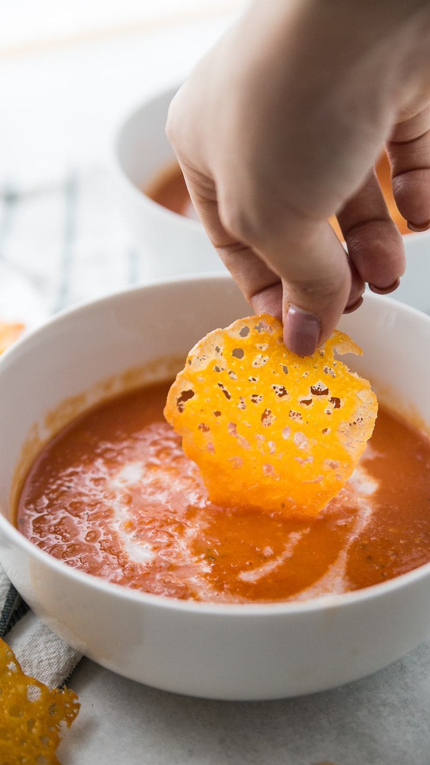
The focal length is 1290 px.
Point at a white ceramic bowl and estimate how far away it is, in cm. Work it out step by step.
Position in the image: (148, 215)
Endpoints: (133, 112), (179, 273)
Span in the image = √((179 - 133)² + (273 - 112)²) = 167 px
Actual span ≈ 7.7 cm
Distance = focal length · actual span / span in the image = 1290 · 7.7 / 167 = 59.5 cm
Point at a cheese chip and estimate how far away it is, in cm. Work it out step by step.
Position in the image: (270, 417)
Endpoints: (183, 371), (356, 463)
Span in the image = √((356 - 183)² + (463 - 371)²) = 196 px
Actual span ≈ 7.1 cm
Distance = focal length · actual span / span in the image = 1290 · 7.1 / 196 = 46.7 cm
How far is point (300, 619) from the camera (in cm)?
37.2
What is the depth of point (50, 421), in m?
0.515
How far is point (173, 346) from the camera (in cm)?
54.8
